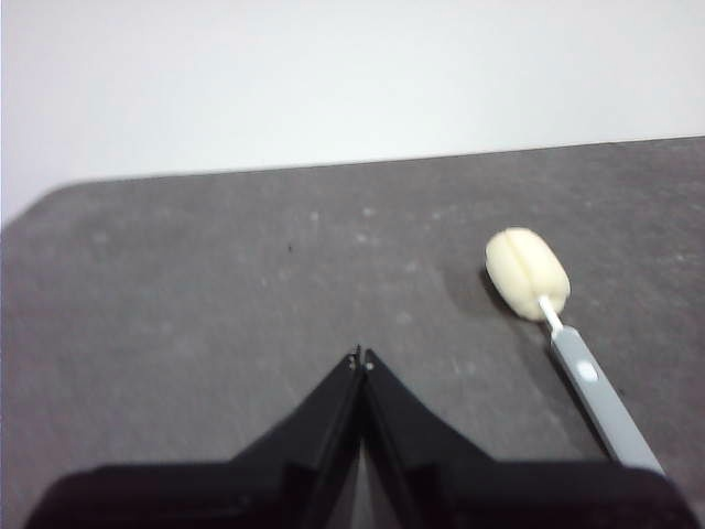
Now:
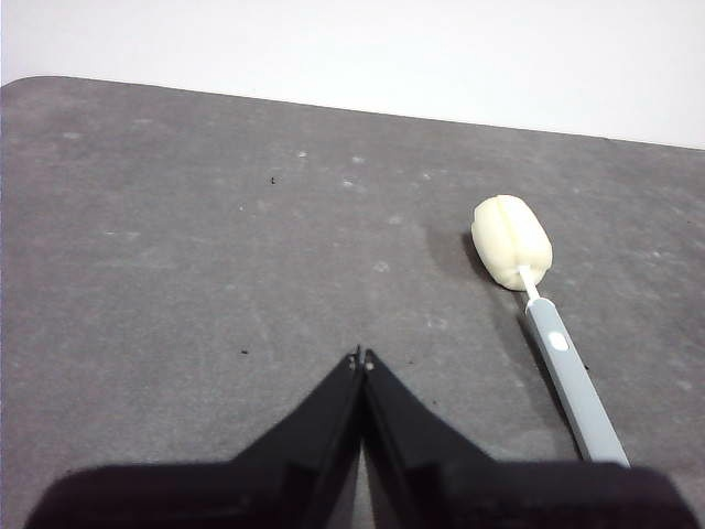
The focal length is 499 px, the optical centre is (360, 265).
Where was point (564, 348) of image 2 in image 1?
[593, 376]
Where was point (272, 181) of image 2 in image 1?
[290, 249]
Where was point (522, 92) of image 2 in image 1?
[519, 115]
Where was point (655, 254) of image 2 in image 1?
[679, 257]
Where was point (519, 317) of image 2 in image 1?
[547, 349]
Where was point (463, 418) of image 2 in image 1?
hidden
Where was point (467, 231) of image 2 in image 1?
[483, 268]
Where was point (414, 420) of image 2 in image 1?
on the gripper
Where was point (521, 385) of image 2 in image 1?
[557, 421]
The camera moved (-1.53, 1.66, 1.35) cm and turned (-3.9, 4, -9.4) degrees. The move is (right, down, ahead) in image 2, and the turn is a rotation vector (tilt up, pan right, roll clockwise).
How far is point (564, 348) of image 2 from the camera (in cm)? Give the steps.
In image 1: (593, 376)
Lens distortion: small
With the camera's turn undone = (593, 376) rotated by (3.9, -4, 9.4) degrees = (532, 370)
Shift in x = 532 - 564 = -32 px
Pixels from centre = 532 - 360 = 172 px
Depth = (focal length × move right - pixels from centre × move ahead) / shift = (499 × (-1.53) - 172 × 1.35) / (-32) = (-763.47 - 232.2) / (-32) = -995.67 / (-32) = 31.1 cm
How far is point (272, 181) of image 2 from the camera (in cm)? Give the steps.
In image 1: (290, 249)
Lens distortion: small
With the camera's turn undone = (290, 249) rotated by (3.9, -4, 9.4) degrees = (260, 200)
Shift in y = 200 - 181 = 19 px
Pixels from centre = 200 - 265 = -65 px
Depth = (focal length × move down - pixels from centre × move ahead) / shift = (499 × 1.66 - (-65) × 1.35) / 19 = (828.34 - (-87.75)) / 19 = 916.09 / 19 = 48.2 cm
